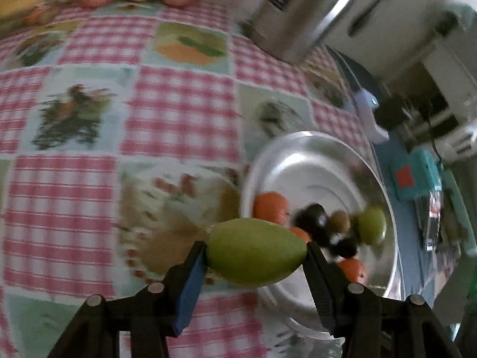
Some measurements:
Q1. If the photo is trimmed a little at a time from the top, which of the steel kettle or the green fruit @ [253, 252] gets cut off first?
A1. the steel kettle

Q2. Would a camera move just long enough to touch the green fruit @ [253, 252] be too short to touch the steel kettle?
A2. yes

